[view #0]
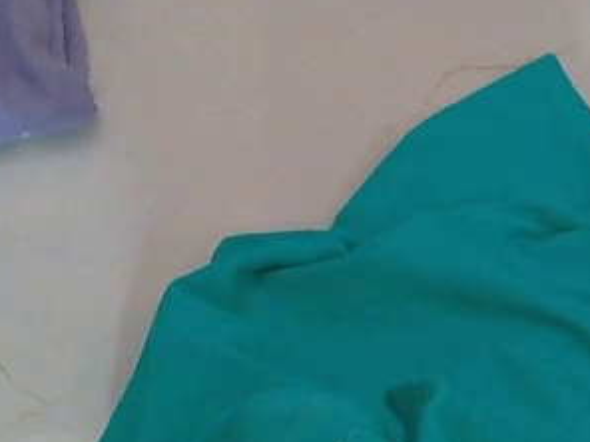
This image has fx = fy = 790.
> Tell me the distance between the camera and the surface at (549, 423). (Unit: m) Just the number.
0.294
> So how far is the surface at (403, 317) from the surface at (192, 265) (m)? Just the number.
0.096
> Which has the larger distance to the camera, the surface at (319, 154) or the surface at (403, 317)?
surface at (319, 154)
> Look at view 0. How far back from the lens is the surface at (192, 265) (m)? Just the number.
0.346
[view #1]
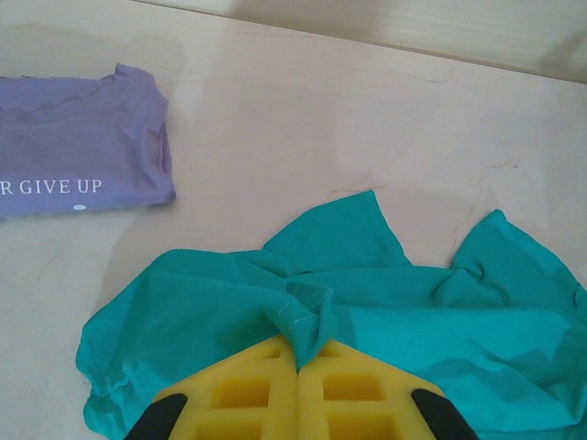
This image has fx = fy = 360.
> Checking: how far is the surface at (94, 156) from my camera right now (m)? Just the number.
0.322
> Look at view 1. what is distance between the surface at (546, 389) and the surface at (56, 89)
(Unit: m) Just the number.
0.555
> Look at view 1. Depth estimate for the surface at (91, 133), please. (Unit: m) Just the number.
0.333
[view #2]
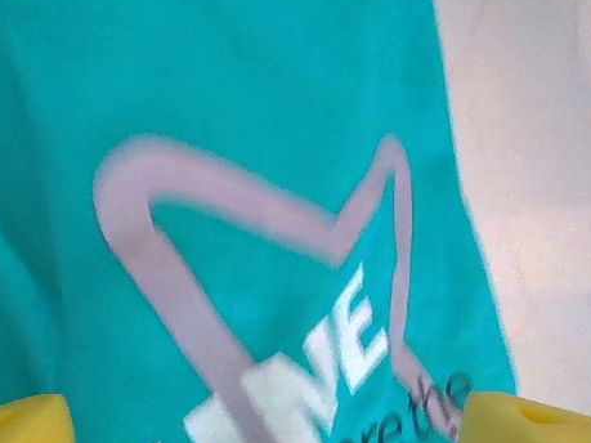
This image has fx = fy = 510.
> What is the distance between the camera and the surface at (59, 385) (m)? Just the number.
0.110
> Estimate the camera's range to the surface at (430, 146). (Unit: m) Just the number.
0.222
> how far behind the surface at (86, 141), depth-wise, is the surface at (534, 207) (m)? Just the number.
0.167
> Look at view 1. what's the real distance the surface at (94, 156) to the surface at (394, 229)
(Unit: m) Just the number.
0.317
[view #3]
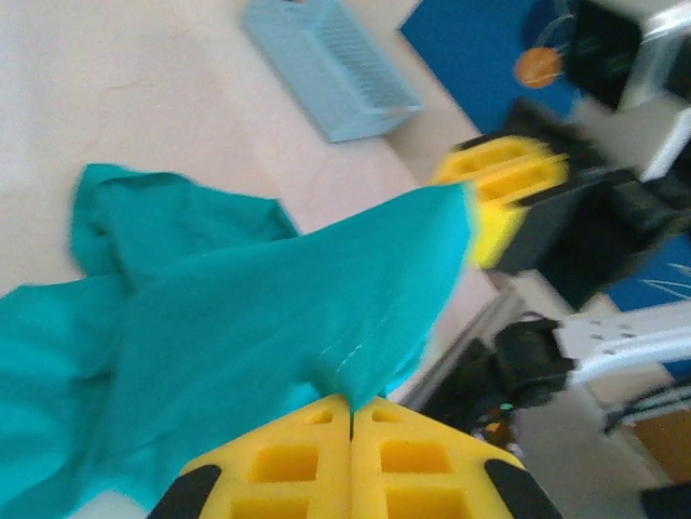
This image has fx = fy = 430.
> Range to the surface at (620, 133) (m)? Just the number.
0.195
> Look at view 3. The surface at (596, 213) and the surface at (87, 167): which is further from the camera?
surface at (87, 167)
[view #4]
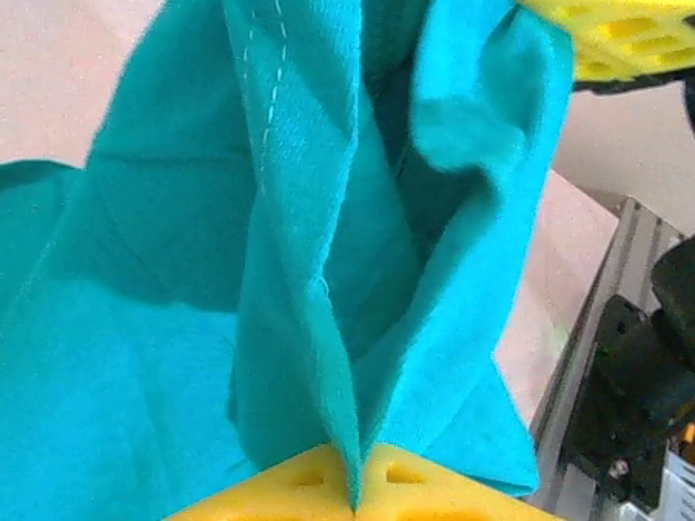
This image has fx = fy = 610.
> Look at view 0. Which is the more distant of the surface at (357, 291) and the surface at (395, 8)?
surface at (395, 8)
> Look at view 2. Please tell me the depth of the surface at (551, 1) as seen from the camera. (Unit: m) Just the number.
0.327
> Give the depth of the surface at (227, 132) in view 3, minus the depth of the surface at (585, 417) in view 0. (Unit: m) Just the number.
0.251
